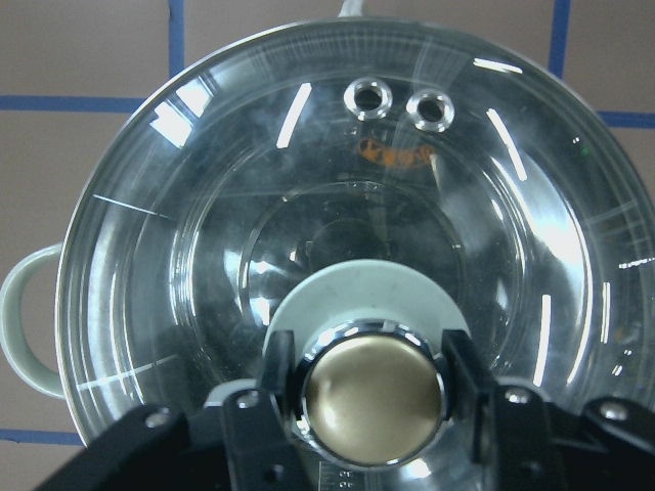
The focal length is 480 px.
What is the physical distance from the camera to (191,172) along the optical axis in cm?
19.5

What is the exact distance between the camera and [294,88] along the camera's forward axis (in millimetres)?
189

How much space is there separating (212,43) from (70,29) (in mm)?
93

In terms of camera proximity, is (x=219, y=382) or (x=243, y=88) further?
(x=219, y=382)

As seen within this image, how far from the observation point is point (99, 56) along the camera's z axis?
308 mm

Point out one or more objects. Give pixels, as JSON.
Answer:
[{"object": "single glass lid", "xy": [205, 257]}]

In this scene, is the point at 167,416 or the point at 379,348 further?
the point at 379,348

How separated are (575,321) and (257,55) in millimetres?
162

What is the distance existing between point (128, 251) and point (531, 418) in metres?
0.156

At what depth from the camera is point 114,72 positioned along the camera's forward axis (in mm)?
309

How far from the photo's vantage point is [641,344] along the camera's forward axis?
175 mm

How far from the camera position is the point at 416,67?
18.1 centimetres

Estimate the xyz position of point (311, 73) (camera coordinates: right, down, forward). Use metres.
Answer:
(-0.010, -0.067, 0.187)

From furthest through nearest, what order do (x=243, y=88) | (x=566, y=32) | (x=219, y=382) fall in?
(x=566, y=32) > (x=219, y=382) > (x=243, y=88)

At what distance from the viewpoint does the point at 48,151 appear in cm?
31.9

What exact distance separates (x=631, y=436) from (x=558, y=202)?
10.8 centimetres

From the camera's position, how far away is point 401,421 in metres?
0.132

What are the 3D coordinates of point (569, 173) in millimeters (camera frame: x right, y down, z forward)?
(87, -26, 179)
